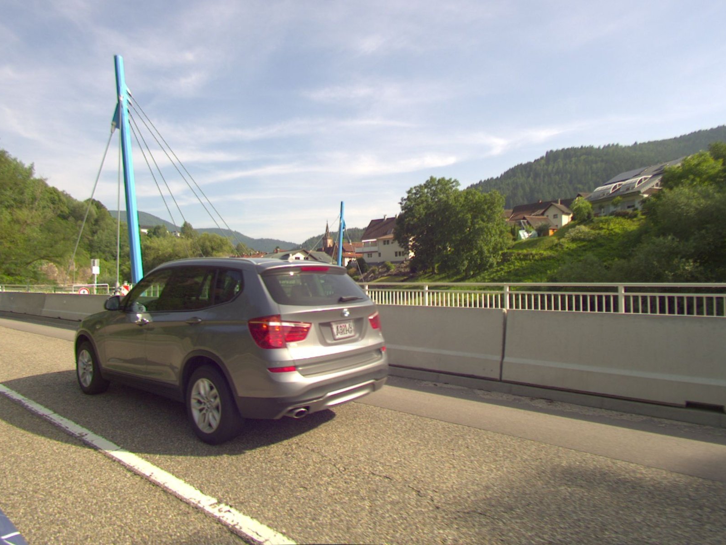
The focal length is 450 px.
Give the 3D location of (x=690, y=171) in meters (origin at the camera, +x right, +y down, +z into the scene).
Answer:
(37.16, -11.11, 54.13)

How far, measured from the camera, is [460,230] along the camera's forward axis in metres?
71.2

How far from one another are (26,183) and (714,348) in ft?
185

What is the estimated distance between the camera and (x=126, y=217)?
29444 millimetres

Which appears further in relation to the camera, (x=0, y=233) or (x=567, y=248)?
(x=567, y=248)

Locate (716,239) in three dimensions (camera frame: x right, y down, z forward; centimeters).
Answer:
(2875, -266, 3904)

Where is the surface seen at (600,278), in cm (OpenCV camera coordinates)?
(2376, 55, 4724)

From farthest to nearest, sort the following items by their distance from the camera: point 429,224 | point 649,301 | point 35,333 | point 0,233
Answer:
point 429,224, point 0,233, point 35,333, point 649,301

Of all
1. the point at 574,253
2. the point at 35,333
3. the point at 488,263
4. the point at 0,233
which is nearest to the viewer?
the point at 35,333

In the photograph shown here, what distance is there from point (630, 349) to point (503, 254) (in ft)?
225

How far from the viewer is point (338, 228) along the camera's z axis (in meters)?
69.4

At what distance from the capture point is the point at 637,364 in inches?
198

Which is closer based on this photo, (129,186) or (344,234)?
(129,186)

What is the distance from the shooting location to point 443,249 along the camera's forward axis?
243ft

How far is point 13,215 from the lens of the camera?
126ft

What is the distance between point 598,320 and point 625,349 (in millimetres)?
401

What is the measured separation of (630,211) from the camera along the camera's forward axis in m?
78.9

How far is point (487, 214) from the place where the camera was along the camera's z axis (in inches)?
2791

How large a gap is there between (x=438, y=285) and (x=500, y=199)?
57.8ft

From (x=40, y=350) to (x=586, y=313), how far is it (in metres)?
10.8

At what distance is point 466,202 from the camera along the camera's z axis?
7218 cm

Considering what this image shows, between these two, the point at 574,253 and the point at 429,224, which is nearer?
the point at 574,253

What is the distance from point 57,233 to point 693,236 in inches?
2288
